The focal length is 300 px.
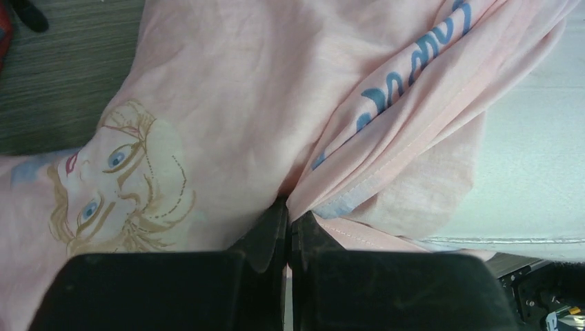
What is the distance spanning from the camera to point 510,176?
0.163 m

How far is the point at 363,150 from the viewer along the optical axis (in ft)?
0.420

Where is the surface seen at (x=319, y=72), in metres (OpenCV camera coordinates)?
(0.013, -0.045, 0.142)

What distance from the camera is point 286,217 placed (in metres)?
0.113

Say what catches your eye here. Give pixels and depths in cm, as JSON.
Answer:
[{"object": "pillowcase", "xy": [227, 103], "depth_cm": 15.2}]

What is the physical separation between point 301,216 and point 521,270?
51.4cm

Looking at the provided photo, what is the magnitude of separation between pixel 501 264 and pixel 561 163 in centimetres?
36.5

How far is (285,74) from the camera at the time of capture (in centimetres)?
14.8

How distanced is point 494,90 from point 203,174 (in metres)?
0.157

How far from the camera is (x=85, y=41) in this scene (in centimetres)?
30.9

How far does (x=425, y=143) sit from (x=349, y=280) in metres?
0.129

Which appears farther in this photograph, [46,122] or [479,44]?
[46,122]

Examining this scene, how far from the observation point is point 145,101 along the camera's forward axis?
0.511ft

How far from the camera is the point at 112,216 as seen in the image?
150mm

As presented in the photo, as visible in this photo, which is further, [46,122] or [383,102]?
[46,122]

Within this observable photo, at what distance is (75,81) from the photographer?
1.008 ft

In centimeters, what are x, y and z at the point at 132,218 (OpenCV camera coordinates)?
(-8.0, 2.5, 14.7)

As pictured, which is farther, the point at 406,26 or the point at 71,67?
the point at 71,67
